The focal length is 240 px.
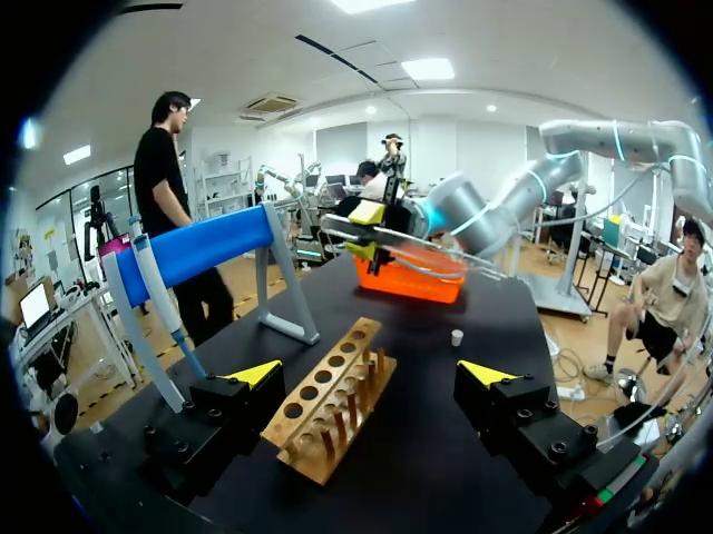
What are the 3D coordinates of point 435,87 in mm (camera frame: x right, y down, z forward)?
(1042, -2987, 2683)

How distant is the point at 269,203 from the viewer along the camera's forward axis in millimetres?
370

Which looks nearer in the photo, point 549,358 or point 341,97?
point 549,358

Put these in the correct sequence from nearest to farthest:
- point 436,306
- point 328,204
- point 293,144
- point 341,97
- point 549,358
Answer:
1. point 549,358
2. point 436,306
3. point 328,204
4. point 341,97
5. point 293,144

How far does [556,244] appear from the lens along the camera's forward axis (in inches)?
131.98

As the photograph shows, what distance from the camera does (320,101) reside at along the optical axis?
3369 mm

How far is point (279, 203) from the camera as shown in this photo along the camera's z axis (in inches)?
128.99

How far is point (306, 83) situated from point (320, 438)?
12.805ft

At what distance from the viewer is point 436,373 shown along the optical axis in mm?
367

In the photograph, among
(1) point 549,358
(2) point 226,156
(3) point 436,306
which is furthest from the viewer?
(2) point 226,156

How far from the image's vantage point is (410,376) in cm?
36.4

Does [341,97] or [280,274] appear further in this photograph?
[341,97]

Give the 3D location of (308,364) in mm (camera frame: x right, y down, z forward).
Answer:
(-107, 153, 393)

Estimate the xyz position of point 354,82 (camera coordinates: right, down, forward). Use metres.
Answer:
(-0.200, -2.941, 2.646)

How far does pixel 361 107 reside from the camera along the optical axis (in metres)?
3.640

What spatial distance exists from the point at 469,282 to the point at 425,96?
3.860 meters

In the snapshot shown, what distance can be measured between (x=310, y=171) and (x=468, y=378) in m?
3.696

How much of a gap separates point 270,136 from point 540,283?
5906 millimetres

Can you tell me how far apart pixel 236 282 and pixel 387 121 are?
465.4 centimetres

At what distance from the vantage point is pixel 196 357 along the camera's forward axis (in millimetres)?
379

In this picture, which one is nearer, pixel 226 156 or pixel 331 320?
pixel 331 320

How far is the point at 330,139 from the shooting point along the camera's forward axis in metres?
5.272

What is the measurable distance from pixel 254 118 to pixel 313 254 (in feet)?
10.651
